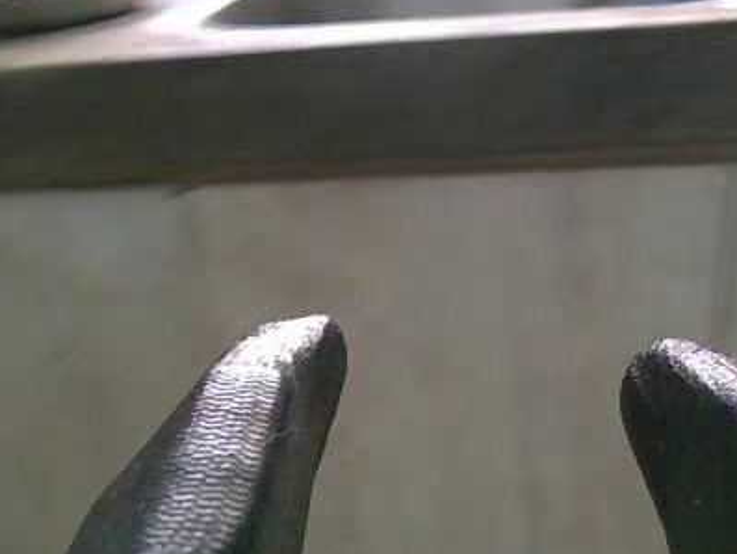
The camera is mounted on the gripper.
Question: I need to know which is nearer the camera, point column 318, row 354 or point column 650, row 331.
Answer: Point column 318, row 354.

Question: Find the depth of point column 199, row 474. A rough figure will do.
Answer: Approx. 7 centimeters.

Question: What distance separates point column 442, row 376 from the camera? A rough figure will do.
Answer: Approx. 57 centimeters.

Question: How far is point column 442, row 376 to point column 199, row 474? A rough figure will do.
Answer: Approx. 51 centimeters.

Question: Given 73 centimeters, is point column 424, row 227 nearer the camera than that?
Answer: Yep.

Question: Tell me the distance from the viewpoint to point column 309, row 435. A rough figure will do.
Answer: Approx. 8 centimeters.

Question: What is the distance between the camera and point column 572, row 547? A rough figure will do.
Answer: Approx. 64 centimeters.

Question: Point column 572, row 547 to point column 318, row 354, how far? A rough figure will do.
Answer: Approx. 62 centimeters.

